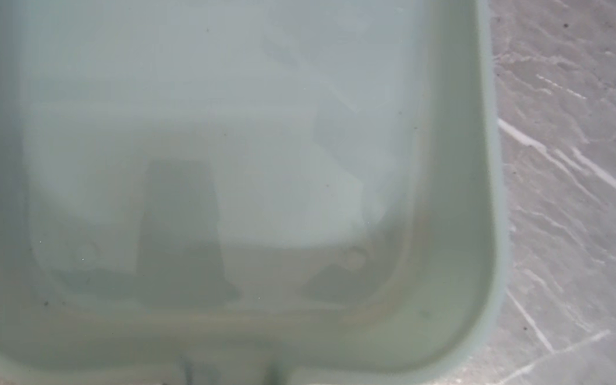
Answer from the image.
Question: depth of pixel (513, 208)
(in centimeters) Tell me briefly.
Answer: About 15.4cm from the camera.

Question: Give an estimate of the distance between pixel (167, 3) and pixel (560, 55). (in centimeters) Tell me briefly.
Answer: Roughly 13.6cm.

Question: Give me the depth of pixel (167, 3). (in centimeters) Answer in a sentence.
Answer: Its depth is about 9.9cm.

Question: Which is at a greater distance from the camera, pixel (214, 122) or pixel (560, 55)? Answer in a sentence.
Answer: I think pixel (560, 55).

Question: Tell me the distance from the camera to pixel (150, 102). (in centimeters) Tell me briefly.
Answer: 9.9cm, roughly.

